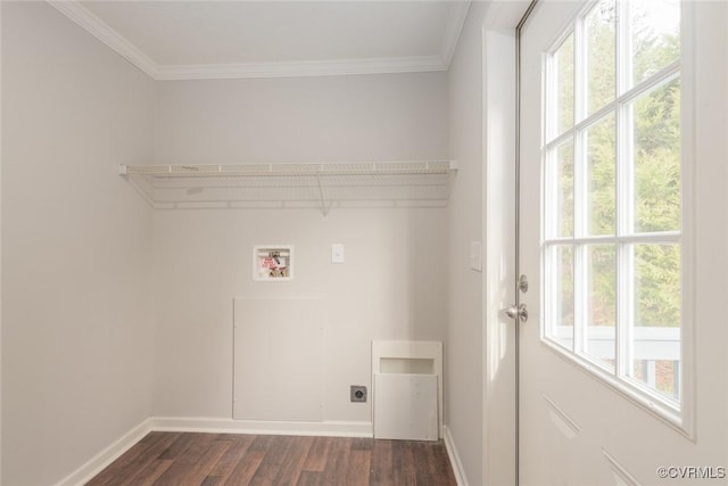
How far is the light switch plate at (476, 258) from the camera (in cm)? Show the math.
Endpoints: (476, 241), (475, 271)
True size ≈ 12.9 cm
Apparent size = √((476 - 475)² + (271 - 241)²) = 30 px
Focal length ≈ 360 px
Distance from the camera = focal length × true size / apparent size = 360 × 12.9 / 30 = 154.8 cm
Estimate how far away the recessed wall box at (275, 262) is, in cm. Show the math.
Endpoints: (253, 262), (292, 262)
True size ≈ 25.8 cm
Apparent size = 292 - 253 = 39 px
Distance from the camera = focal length × true size / apparent size = 360 × 25.8 / 39 = 238.2 cm
